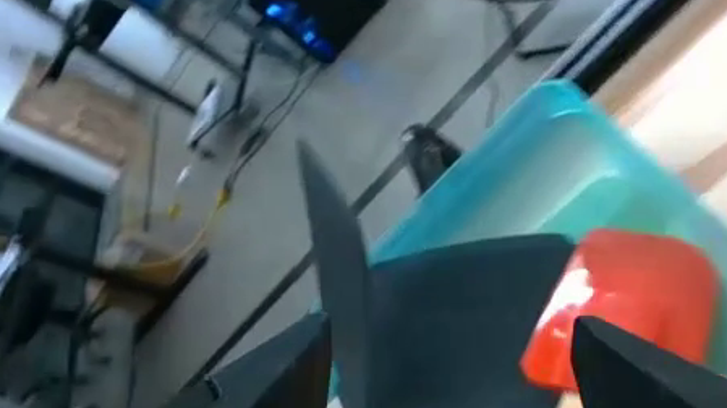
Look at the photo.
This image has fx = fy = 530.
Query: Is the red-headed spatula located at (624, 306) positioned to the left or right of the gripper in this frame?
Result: right
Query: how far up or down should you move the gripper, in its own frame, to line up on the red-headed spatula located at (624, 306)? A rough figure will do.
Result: 4 cm down
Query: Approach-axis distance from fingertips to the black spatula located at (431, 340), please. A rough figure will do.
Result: 14 cm
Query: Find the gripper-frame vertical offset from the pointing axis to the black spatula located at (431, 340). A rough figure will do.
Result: 7 cm down
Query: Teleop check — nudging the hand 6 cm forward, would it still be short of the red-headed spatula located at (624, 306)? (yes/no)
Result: yes
